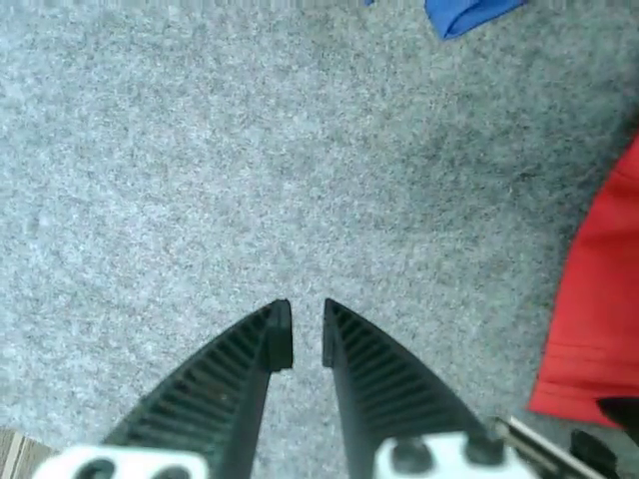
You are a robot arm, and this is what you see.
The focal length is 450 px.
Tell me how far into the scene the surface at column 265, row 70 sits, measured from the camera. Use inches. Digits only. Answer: 7.0
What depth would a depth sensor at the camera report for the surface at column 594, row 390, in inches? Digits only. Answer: 8.4
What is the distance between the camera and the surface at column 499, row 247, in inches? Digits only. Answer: 7.9
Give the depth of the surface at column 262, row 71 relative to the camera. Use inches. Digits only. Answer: 7.0
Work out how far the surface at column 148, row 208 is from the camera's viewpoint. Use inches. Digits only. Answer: 7.9
